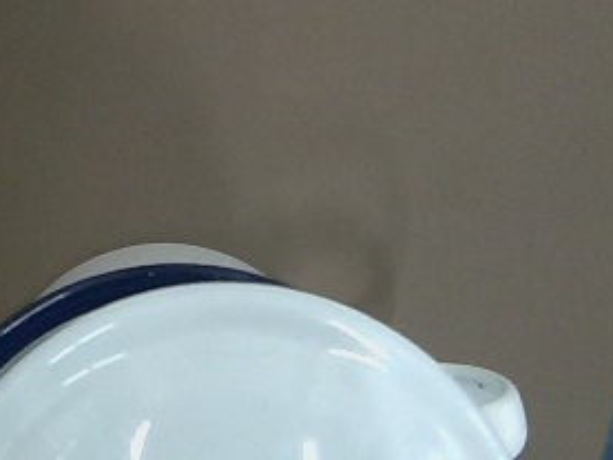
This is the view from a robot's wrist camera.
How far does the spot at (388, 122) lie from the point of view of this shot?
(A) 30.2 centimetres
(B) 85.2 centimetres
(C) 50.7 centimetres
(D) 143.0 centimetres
(A)
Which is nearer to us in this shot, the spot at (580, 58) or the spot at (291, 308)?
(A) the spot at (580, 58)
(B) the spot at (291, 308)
(B)
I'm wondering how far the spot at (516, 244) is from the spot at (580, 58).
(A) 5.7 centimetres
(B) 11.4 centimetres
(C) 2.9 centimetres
(A)
